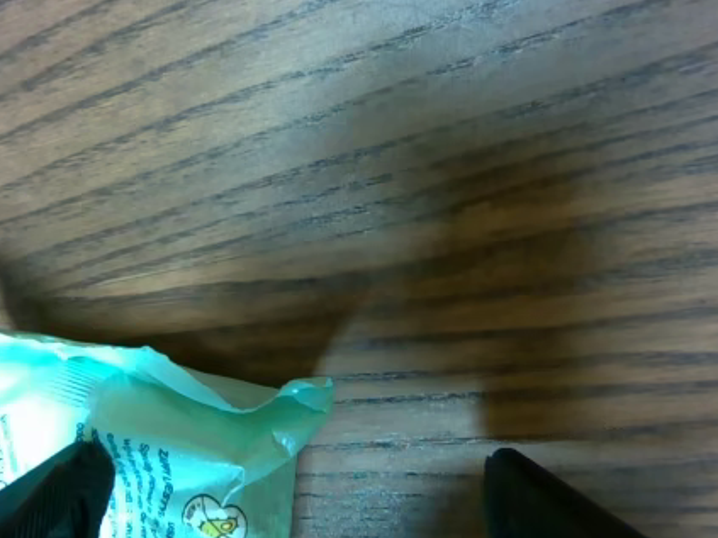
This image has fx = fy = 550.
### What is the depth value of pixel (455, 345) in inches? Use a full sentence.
In this image, the depth of pixel (455, 345) is roughly 4.2 inches.

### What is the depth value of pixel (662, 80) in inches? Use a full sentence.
In this image, the depth of pixel (662, 80) is roughly 3.6 inches.

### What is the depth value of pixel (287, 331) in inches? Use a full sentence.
In this image, the depth of pixel (287, 331) is roughly 4.3 inches.

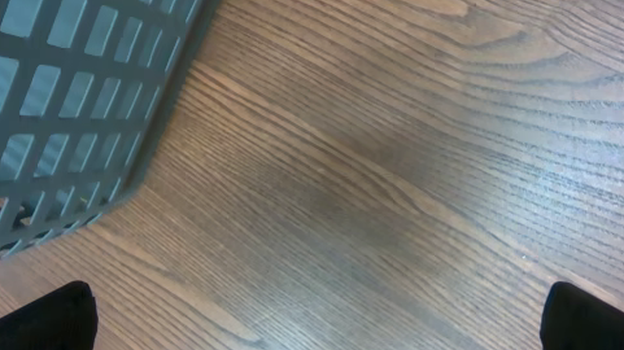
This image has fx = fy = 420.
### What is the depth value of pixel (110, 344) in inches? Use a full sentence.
In this image, the depth of pixel (110, 344) is roughly 14.5 inches.

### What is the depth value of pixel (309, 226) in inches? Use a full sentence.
In this image, the depth of pixel (309, 226) is roughly 12.4 inches.

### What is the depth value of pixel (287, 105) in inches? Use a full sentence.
In this image, the depth of pixel (287, 105) is roughly 12.3 inches.

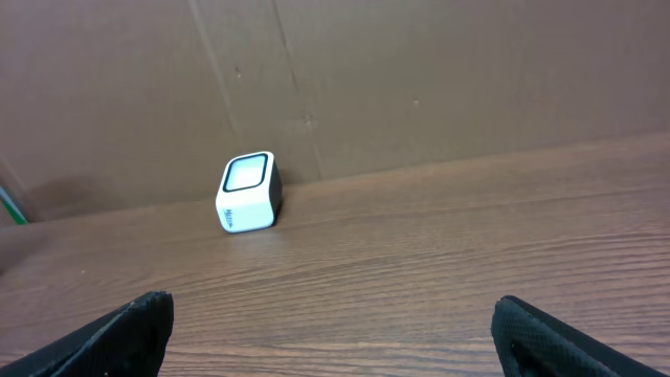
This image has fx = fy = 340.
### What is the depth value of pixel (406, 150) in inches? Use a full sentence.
In this image, the depth of pixel (406, 150) is roughly 23.9 inches.

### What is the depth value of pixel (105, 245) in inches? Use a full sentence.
In this image, the depth of pixel (105, 245) is roughly 24.6 inches.

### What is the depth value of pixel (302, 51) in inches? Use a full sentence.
In this image, the depth of pixel (302, 51) is roughly 22.3 inches.

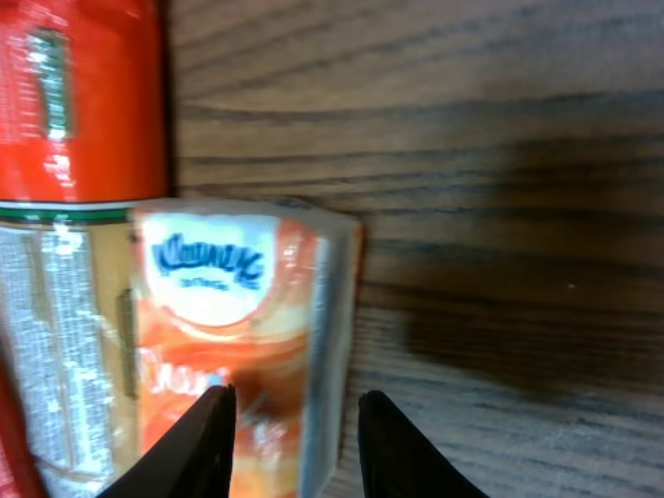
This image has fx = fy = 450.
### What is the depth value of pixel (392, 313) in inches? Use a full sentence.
In this image, the depth of pixel (392, 313) is roughly 4.4 inches.

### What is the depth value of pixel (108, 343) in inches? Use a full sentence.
In this image, the depth of pixel (108, 343) is roughly 4.7 inches.

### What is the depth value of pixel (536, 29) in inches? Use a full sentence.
In this image, the depth of pixel (536, 29) is roughly 3.5 inches.

